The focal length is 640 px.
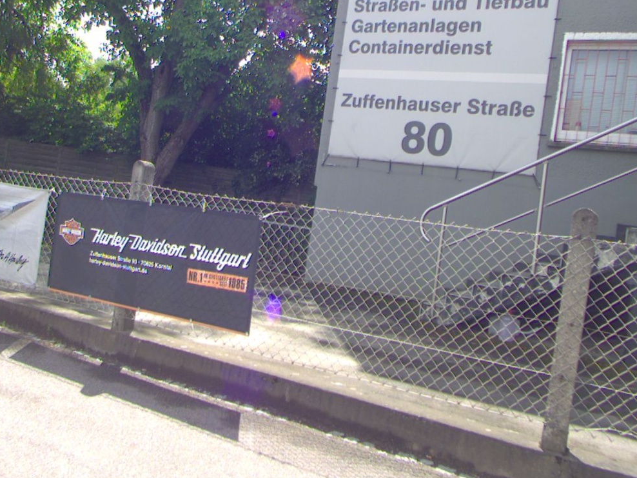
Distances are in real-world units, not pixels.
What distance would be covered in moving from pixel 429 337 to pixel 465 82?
3811 millimetres

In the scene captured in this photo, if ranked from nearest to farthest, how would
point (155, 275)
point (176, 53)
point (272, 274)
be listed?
point (272, 274) → point (155, 275) → point (176, 53)

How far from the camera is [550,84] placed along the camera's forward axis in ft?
28.2

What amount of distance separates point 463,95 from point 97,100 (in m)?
15.3

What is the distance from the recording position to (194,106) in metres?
15.8

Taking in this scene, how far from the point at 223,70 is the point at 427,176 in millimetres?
8626

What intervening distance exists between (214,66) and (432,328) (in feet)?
31.9

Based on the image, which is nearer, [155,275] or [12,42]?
[155,275]

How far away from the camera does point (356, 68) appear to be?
31.8 feet

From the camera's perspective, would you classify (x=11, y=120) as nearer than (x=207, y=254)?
No

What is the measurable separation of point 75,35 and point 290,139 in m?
9.48

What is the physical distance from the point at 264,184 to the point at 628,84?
10049 millimetres

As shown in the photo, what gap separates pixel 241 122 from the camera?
18.1 m

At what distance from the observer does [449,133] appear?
9102mm

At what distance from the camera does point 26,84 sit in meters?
22.8

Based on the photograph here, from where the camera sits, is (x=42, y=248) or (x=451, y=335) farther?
(x=451, y=335)

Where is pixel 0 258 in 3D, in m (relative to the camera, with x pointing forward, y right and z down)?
(5.36, -2.79, 0.16)

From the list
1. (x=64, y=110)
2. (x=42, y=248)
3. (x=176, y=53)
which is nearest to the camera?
(x=42, y=248)

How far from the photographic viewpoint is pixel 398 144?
9.41m

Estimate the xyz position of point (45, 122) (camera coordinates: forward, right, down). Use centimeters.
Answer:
(1765, -793, -323)

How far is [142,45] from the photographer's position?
15865 millimetres

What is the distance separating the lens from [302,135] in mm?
18330

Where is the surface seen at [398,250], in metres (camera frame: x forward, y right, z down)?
(9.39, 1.12, 0.15)
